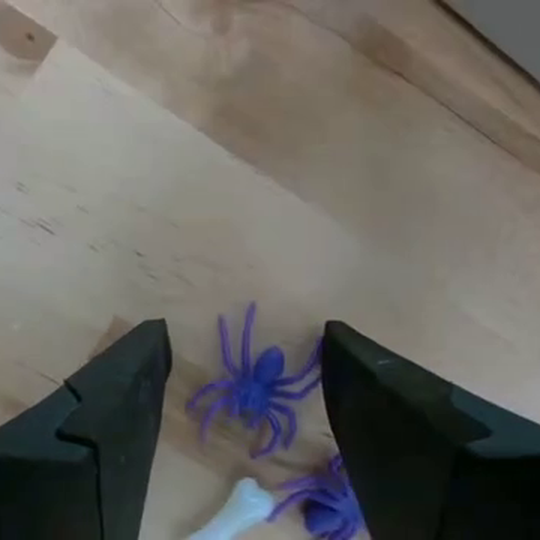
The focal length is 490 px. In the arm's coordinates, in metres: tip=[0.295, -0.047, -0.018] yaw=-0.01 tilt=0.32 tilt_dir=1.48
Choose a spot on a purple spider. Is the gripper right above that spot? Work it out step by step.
Purple spider: at (252, 384)
Where the gripper would land: (250, 349)
Error right in the image ~ 0.001 m
Error up in the image ~ -0.008 m
Image right, in the arm's axes = (cos(yaw), sin(yaw)) = (cos(-0.01), sin(-0.01)) = (1.000, -0.010)
Image up, in the arm's axes = (-sin(yaw), cos(yaw)) = (0.010, 1.000)
Move = error right * image right + error up * image up = 0.001 * (1.000, -0.010) + (-0.008) * (0.010, 1.000) = (0.001, -0.008) m
New position = tip + move = (0.295, -0.047) + (0.001, -0.008) = (0.296, -0.055) m
Distance to move = sqrt(0.001**2 + (-0.008)**2) = 0.008 m
Lined up (within 0.02 m)? 0.008 < 0.02, so yes
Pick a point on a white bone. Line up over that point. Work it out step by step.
White bone: at (231, 515)
Where the gripper would land: (250, 349)
Error right in the image ~ -0.004 m
Error up in the image ~ -0.037 m
Image right, in the arm's axes = (cos(yaw), sin(yaw)) = (cos(-0.01), sin(-0.01)) = (1.000, -0.010)
Image up, in the arm's axes = (-sin(yaw), cos(yaw)) = (0.010, 1.000)
Move = error right * image right + error up * image up = -0.004 * (1.000, -0.010) + (-0.037) * (0.010, 1.000) = (-0.004, -0.037) m
New position = tip + move = (0.295, -0.047) + (-0.004, -0.037) = (0.291, -0.084) m
Distance to move = sqrt((-0.004)**2 + (-0.037)**2) = 0.037 m
Lined up before the move (within 0.02 m)? 0.037 >= 0.02, so no
